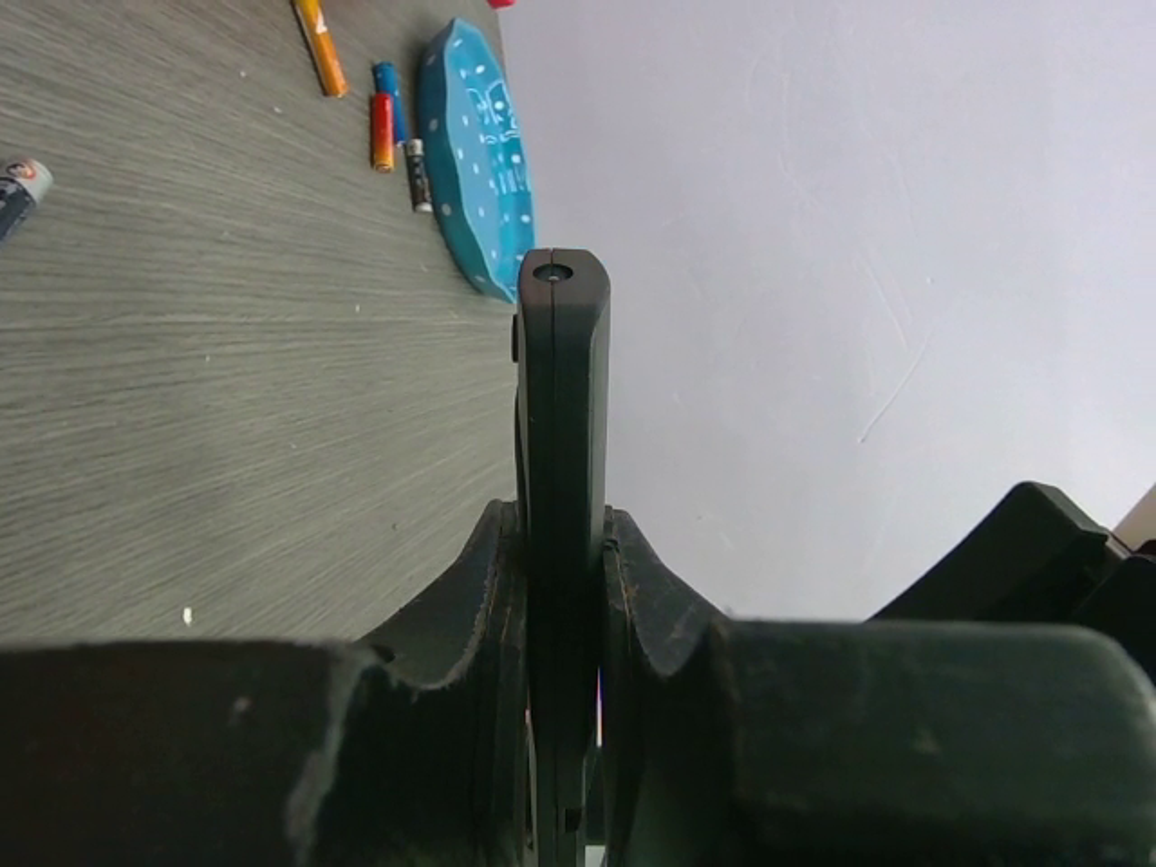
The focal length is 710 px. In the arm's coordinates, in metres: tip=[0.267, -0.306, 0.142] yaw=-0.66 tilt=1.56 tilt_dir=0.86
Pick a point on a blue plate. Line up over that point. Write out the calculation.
Blue plate: at (474, 167)
Where the gripper would land: (56, 588)
Gap right in the picture ≈ 0.146 m
Gap up in the picture ≈ 0.397 m
Picture right, in the arm's axes = (cos(yaw), sin(yaw)) = (cos(-0.66), sin(-0.66)) = (0.790, -0.613)
Picture up, in the arm's axes = (-sin(yaw), cos(yaw)) = (0.613, 0.790)
Move = gap right × picture right + gap up × picture up = 0.146 × (0.790, -0.613) + 0.397 × (0.613, 0.790) = (0.359, 0.224) m
New position = tip + move = (0.267, -0.306) + (0.359, 0.224) = (0.626, -0.082) m
Length of the move = √(0.359² + 0.224²) = 0.423 m
Lined up before the move (within 0.02 m)? 0.423 ≥ 0.02, so no
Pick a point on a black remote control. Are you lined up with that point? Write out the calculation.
Black remote control: at (562, 362)
Where the gripper would land: (56, 588)
Gap right in the picture ≈ -0.060 m (as if seen from straight overhead; perspective puts the point's pixel right of the landing spot)
Gap up in the picture ≈ -0.011 m (as if seen from straight overhead; perspective puts the point's pixel above the landing spot)
Picture right, in the arm's axes = (cos(yaw), sin(yaw)) = (cos(-0.66), sin(-0.66)) = (0.790, -0.613)
Picture up, in the arm's axes = (-sin(yaw), cos(yaw)) = (0.613, 0.790)
Move = gap right × picture right + gap up × picture up = -0.060 × (0.790, -0.613) + (-0.011) × (0.613, 0.790) = (-0.054, 0.028) m
New position = tip + move = (0.267, -0.306) + (-0.054, 0.028) = (0.213, -0.278) m
Length of the move = √((-0.054)² + 0.028²) = 0.061 m
Lined up (within 0.02 m)? 0.061 ≥ 0.02, so no
